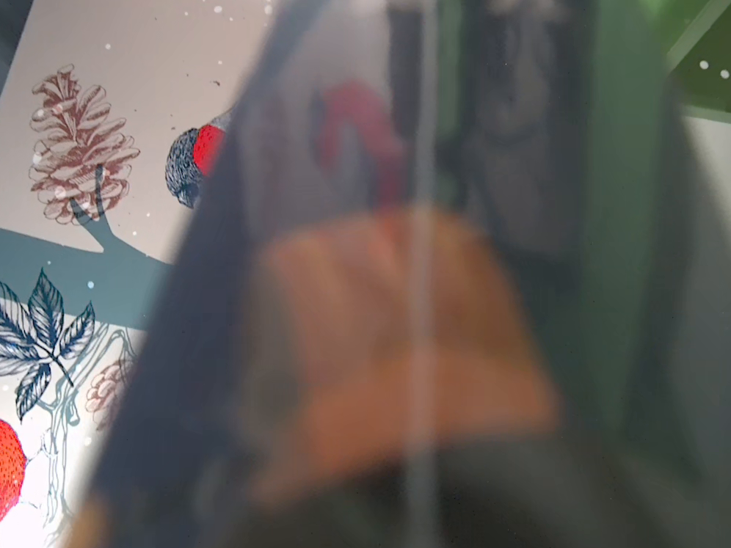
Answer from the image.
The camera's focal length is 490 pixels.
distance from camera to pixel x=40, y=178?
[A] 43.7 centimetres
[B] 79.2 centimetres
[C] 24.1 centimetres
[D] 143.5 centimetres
B
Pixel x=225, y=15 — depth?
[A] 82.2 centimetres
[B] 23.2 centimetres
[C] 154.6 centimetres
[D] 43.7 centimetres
A
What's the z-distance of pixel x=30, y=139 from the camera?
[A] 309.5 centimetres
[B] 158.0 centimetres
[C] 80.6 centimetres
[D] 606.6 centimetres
C
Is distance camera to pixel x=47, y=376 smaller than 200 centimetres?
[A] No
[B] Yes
B
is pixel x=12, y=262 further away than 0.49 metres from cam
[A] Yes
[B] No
A
